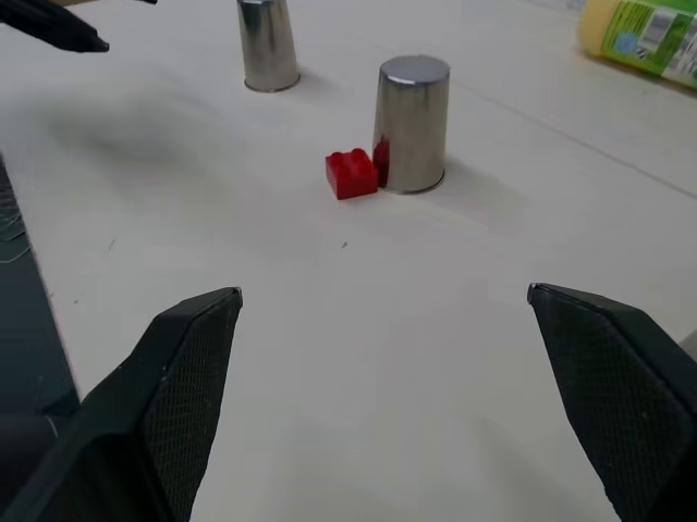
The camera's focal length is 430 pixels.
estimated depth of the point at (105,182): 332 mm
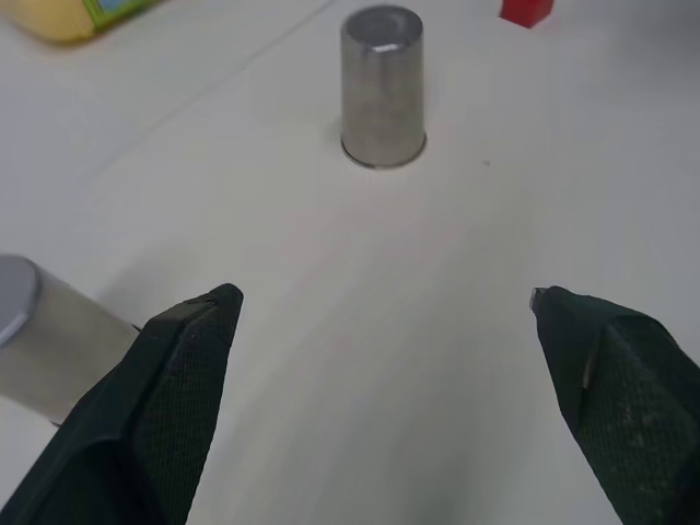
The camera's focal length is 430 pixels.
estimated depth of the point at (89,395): 63 mm
